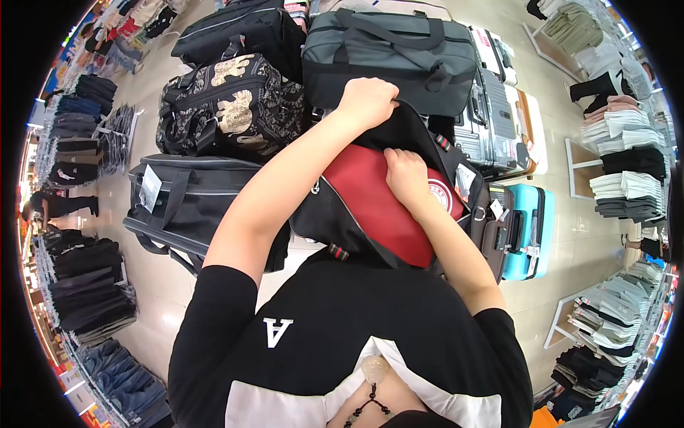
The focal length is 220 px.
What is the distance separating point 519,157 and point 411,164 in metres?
0.674

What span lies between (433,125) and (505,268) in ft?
2.118

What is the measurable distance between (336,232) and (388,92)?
0.251 meters

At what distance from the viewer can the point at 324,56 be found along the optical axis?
0.405m

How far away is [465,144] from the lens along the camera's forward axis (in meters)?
0.630

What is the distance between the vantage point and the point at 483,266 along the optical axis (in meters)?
0.300

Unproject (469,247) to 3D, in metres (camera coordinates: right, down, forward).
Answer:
(0.190, 0.050, 0.313)

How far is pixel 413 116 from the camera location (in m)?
0.338

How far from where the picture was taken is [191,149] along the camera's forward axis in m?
0.424

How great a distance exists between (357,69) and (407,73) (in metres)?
0.116

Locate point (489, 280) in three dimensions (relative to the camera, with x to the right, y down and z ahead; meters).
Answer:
(0.221, 0.102, 0.289)

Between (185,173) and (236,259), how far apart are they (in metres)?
0.252

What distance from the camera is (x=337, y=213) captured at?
385 millimetres

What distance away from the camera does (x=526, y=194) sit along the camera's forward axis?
26.94 inches

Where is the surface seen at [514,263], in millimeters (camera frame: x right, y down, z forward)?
(661, 191, 691)

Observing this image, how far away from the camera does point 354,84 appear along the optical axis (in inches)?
11.13

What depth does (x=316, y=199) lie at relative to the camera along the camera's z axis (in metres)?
0.392
